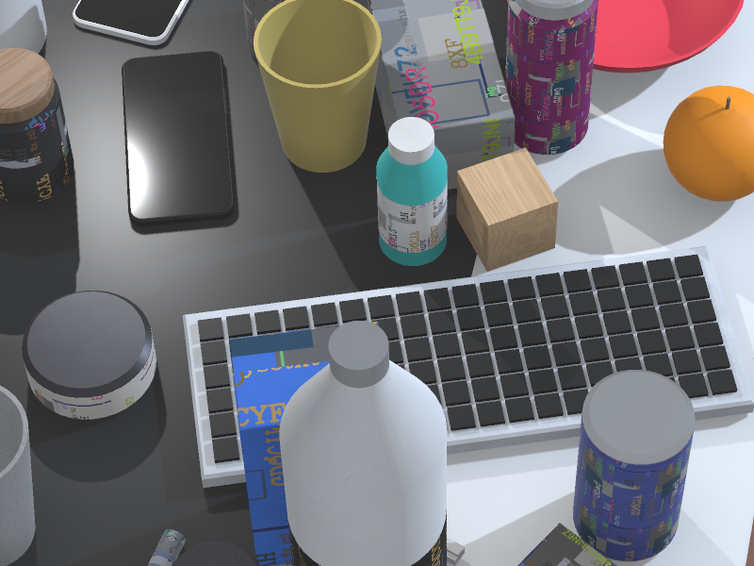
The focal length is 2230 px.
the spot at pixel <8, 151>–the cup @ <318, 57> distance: 0.23 m.
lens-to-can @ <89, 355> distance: 1.44 m.
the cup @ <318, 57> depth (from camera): 1.57 m.
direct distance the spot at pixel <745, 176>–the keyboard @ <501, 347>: 0.21 m.
